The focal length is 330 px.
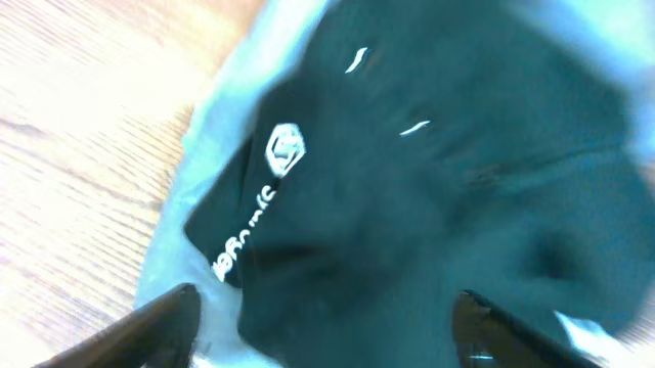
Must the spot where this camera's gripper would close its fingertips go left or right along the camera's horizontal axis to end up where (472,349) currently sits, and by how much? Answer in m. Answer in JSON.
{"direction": "right", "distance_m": 0.037}

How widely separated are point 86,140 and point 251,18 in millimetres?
153

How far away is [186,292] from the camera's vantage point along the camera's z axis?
88 millimetres

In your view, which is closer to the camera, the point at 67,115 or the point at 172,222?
the point at 172,222

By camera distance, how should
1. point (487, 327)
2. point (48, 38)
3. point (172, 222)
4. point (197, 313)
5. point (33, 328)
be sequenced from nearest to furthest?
point (487, 327)
point (197, 313)
point (172, 222)
point (33, 328)
point (48, 38)

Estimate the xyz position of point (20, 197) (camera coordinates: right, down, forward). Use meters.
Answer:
(-0.216, 0.009, 0.231)

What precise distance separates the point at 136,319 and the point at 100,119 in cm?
22.8

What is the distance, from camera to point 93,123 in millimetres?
241

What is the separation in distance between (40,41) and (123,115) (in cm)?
8.3

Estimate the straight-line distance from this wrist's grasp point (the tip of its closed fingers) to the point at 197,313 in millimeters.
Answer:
38

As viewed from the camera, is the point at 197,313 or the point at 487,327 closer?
the point at 487,327

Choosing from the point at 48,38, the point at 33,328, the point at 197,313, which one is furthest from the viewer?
the point at 48,38

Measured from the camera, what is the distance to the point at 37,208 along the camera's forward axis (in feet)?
0.759

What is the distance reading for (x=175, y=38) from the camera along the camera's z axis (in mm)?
254

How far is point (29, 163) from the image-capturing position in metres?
0.235

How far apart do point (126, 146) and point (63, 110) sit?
53 millimetres

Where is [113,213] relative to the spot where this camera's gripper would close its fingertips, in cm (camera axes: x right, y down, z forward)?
(-15.3, -1.4, 14.0)

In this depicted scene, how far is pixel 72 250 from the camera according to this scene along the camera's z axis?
230 mm

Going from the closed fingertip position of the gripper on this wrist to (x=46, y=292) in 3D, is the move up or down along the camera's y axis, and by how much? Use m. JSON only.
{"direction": "down", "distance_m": 0.040}

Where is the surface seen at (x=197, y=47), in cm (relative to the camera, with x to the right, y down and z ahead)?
(-10.1, -10.6, 25.4)

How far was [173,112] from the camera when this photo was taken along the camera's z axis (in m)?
0.247

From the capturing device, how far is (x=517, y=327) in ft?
0.229

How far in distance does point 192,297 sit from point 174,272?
0.381 ft

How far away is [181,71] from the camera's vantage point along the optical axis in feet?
0.823

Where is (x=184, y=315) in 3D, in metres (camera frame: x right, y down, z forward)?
(-0.038, 0.034, 0.086)

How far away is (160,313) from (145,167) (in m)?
0.197

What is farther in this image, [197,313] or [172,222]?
[172,222]
